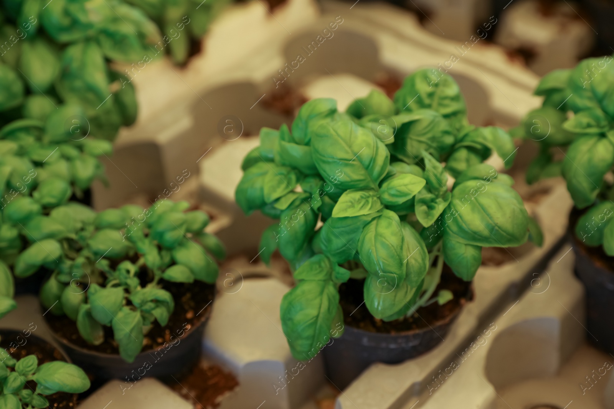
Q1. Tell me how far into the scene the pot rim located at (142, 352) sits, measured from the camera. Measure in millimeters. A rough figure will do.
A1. Depth: 634 millimetres.

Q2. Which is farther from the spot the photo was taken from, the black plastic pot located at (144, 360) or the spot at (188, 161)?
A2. It would be the spot at (188, 161).

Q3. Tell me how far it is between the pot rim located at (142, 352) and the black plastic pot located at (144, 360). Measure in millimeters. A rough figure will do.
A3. I get 12 millimetres.

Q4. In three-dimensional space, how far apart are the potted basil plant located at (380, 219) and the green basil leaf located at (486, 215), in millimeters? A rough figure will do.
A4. Somewhere around 63 millimetres.

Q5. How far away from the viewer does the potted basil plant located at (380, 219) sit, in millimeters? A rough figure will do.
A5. Close to 576 millimetres.

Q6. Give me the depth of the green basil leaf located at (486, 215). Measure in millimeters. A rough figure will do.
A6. About 579 millimetres from the camera.

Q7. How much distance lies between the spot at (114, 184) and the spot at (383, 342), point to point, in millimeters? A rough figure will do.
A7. Estimated: 317 millimetres.

